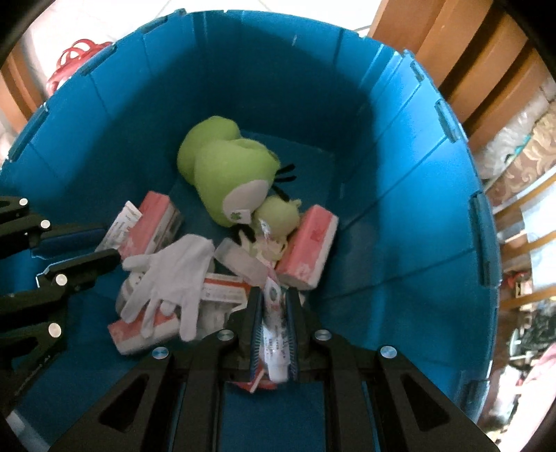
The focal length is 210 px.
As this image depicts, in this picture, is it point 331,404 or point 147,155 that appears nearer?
point 331,404

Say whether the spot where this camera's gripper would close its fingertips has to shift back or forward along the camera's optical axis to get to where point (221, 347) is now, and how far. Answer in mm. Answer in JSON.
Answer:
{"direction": "back", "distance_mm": 58}

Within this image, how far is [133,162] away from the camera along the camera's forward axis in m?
0.257

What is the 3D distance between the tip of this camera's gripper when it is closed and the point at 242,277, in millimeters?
177

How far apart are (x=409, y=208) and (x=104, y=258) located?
0.235 m

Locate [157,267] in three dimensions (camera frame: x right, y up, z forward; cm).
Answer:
(-15.5, -4.1, 25.4)

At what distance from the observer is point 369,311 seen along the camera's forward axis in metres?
0.182

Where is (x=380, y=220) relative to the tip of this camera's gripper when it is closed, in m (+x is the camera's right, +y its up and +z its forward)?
(0.113, 0.054, 0.082)

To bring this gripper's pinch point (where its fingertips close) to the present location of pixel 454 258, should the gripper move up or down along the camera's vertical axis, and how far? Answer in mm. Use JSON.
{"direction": "up", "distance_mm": 22}

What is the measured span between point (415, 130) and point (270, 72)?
280 millimetres

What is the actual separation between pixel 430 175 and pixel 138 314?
354 mm

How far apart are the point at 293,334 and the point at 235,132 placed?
32.9 centimetres

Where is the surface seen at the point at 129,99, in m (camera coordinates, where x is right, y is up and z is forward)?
(-0.196, 0.186, 0.195)

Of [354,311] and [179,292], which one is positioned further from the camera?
[179,292]

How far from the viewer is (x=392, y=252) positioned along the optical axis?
176 millimetres

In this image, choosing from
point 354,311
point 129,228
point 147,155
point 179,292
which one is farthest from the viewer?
point 147,155

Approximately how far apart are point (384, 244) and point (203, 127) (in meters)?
0.322

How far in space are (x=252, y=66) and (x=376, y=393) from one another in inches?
17.59

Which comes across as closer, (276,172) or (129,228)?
(129,228)

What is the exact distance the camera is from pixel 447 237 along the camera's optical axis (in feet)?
0.375

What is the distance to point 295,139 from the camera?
0.447 meters

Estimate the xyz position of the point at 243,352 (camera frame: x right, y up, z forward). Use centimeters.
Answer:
(-1.2, -4.3, 7.1)

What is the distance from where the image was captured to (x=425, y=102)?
0.492 feet

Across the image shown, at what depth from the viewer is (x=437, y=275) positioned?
11.5 cm

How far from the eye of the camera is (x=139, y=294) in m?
0.225

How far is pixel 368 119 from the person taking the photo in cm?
29.2

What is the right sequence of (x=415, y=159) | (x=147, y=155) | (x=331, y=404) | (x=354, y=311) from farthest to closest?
1. (x=147, y=155)
2. (x=354, y=311)
3. (x=415, y=159)
4. (x=331, y=404)
